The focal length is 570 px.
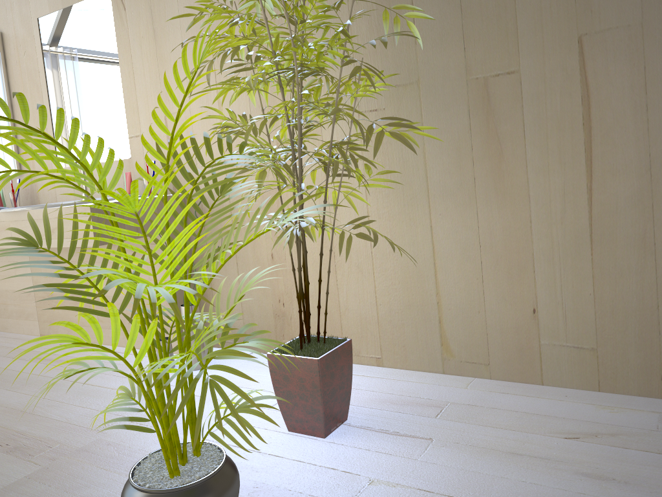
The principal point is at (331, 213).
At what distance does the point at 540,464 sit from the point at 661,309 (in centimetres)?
66

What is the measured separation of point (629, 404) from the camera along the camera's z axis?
1798 mm

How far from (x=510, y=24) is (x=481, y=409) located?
1.28 metres

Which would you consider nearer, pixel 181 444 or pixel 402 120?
pixel 181 444

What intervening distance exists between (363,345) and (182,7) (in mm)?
1753

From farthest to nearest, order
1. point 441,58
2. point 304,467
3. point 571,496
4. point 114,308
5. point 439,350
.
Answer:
point 439,350 > point 441,58 > point 304,467 > point 571,496 > point 114,308

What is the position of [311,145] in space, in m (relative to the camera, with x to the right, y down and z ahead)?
(-0.08, -0.29, 2.40)

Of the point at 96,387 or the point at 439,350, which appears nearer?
the point at 439,350

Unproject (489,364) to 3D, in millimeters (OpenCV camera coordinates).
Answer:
(581, 550, 2103)

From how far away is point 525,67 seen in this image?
6.27 feet

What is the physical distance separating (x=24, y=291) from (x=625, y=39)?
133 inches

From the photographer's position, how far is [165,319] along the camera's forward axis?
9.22 ft

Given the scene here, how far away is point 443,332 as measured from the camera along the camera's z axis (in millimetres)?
2183

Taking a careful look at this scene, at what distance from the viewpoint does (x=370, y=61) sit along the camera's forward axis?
221cm

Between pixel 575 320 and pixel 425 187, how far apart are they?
2.27ft

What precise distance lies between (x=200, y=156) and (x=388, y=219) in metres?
1.03

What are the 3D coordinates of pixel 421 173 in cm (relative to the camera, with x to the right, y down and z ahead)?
(34, -15, 215)

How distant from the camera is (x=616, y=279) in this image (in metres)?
1.84

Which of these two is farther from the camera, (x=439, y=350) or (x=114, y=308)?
(x=439, y=350)

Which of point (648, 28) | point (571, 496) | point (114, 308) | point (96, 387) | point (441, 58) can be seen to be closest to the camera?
point (114, 308)

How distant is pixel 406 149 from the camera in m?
2.17

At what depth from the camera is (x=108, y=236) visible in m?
2.45

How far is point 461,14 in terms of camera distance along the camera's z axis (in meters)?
2.00
